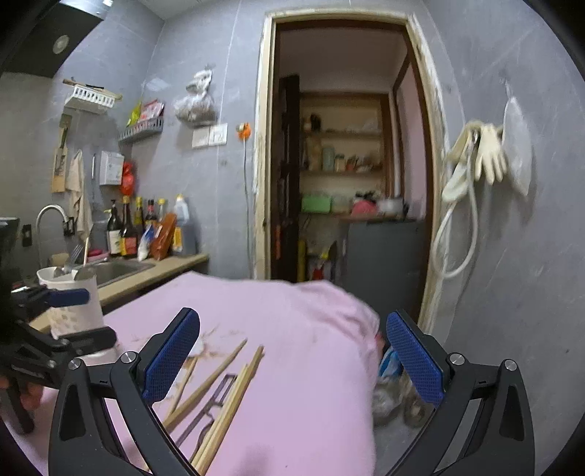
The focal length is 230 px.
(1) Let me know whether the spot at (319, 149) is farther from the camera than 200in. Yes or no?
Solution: no
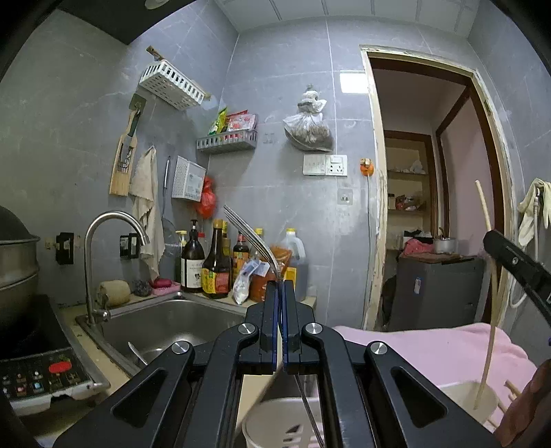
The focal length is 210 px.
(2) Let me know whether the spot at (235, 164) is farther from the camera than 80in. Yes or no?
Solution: no
